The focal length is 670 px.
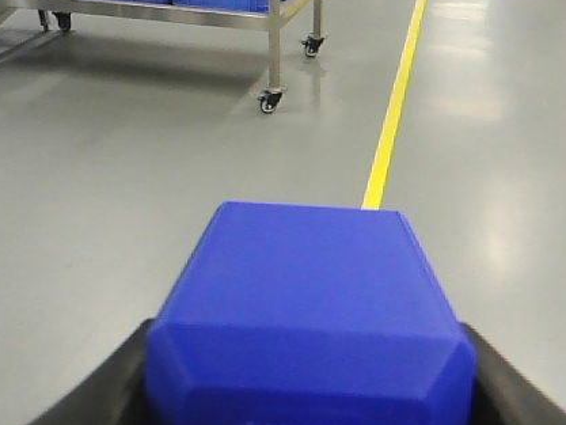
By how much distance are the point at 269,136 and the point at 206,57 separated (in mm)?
919

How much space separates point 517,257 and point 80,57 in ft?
7.509

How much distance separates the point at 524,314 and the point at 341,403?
1691 millimetres

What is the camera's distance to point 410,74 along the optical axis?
120.87 inches

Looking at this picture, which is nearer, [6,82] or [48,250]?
[48,250]

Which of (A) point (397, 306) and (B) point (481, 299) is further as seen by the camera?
(B) point (481, 299)

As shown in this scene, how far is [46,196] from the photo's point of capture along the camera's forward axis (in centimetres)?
214.2

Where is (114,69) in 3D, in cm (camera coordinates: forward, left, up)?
(309.6, 76.4, 65.1)

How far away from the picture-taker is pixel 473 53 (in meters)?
3.311

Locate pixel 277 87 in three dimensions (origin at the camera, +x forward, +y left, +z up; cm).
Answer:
(265.4, 2.0, 49.5)

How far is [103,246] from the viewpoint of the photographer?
1.910 metres

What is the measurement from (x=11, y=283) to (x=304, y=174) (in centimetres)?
96.6

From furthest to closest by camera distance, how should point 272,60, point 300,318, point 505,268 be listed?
point 272,60 > point 505,268 > point 300,318

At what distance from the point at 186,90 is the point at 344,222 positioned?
2840 millimetres

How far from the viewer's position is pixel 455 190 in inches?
85.39

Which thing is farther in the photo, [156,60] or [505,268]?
[156,60]

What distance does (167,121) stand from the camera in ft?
8.611

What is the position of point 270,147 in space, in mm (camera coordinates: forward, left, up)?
(2431, 43, 236)

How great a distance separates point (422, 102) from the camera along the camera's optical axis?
2.784 meters

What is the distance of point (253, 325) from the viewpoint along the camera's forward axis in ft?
0.307

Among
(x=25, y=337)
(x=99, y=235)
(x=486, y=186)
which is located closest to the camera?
(x=25, y=337)

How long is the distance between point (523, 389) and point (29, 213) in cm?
211.8

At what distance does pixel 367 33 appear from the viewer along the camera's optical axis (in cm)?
357.6
